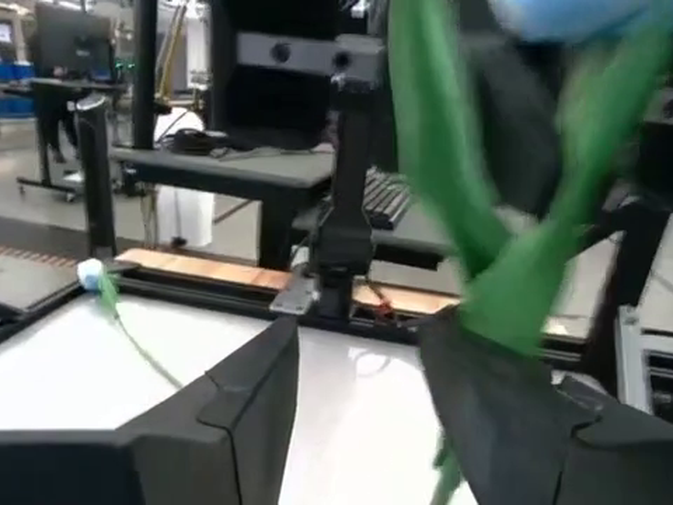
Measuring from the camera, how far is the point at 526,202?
0.079 m

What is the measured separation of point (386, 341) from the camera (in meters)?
0.624

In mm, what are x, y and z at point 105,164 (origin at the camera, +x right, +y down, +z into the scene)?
(-1182, -449, 2302)

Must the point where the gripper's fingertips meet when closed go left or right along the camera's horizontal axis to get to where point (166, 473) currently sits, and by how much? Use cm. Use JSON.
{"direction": "left", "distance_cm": 2.3}

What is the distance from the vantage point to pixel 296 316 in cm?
63.5

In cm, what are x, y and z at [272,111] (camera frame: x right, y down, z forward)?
(-2.1, -4.7, 15.1)

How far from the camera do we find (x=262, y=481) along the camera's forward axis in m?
0.072

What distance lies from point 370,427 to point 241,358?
418 mm

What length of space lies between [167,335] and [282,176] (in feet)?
1.424

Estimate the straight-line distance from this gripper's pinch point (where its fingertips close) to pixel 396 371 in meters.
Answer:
0.475

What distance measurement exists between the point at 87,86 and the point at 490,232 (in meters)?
4.183

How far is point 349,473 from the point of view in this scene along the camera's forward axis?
1.321 ft

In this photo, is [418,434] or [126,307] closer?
[418,434]

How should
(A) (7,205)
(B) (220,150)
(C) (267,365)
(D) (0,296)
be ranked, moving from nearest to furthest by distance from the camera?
(C) (267,365), (B) (220,150), (D) (0,296), (A) (7,205)

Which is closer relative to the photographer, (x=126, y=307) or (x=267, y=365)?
(x=267, y=365)

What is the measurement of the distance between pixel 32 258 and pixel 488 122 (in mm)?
3233

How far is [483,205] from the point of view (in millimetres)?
90

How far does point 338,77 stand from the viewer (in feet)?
0.464

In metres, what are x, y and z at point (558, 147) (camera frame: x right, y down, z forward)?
(0.035, -0.017, 0.072)

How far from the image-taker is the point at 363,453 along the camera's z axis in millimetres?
426

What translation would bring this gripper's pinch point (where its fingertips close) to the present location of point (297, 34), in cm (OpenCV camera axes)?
(-2.0, -8.7, 3.0)

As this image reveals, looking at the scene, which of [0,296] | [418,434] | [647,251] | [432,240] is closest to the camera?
[418,434]

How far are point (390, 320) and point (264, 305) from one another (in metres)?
0.183

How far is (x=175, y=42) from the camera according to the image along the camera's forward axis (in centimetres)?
102.6

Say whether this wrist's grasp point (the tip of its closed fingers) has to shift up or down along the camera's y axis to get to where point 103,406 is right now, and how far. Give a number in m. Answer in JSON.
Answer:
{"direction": "down", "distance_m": 0.133}

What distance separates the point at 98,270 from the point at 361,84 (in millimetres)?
617

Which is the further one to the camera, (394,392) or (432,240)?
(432,240)
